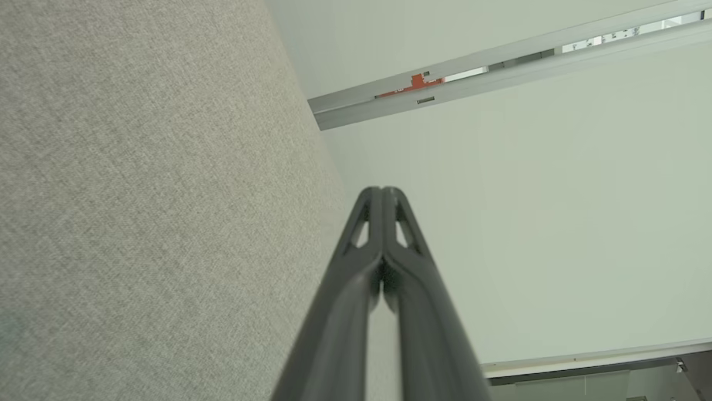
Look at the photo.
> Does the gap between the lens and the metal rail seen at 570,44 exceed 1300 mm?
No.
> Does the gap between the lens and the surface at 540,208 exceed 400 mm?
Yes.
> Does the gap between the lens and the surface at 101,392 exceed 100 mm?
Yes.
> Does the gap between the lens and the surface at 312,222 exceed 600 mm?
No.
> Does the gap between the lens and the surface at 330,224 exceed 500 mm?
No.
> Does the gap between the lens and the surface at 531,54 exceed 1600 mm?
No.
